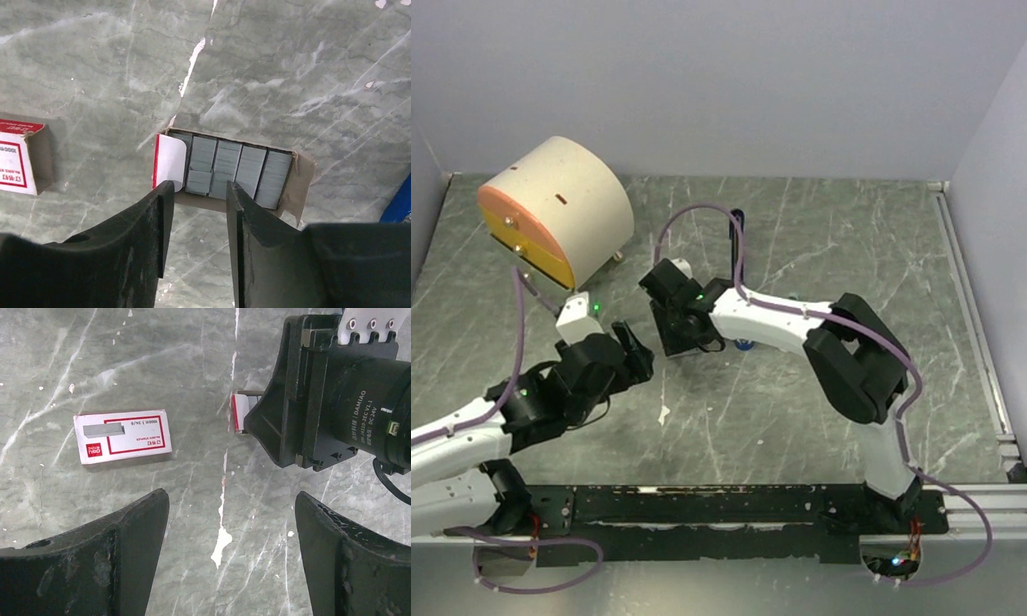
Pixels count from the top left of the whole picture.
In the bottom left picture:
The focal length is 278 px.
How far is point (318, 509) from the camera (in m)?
0.113
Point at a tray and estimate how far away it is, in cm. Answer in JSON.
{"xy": [238, 414], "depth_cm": 26.3}
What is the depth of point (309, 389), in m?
0.171
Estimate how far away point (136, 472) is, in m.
0.235
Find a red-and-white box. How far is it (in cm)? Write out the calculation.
Pixel: (122, 436)
Opposite edges: (77, 440), (168, 427)
Apparent span = sqrt((168 - 77)^2 + (440 - 427)^2) = 92 px
Physical span ≈ 6.8 cm
Depth = focal length * physical span / apparent span = 278 * 6.8 / 92 = 20.5 cm
